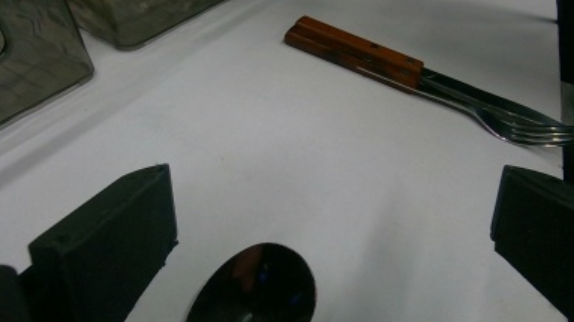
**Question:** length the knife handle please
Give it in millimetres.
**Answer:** about 96mm

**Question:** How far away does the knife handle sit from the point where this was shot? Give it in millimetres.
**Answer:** about 221mm

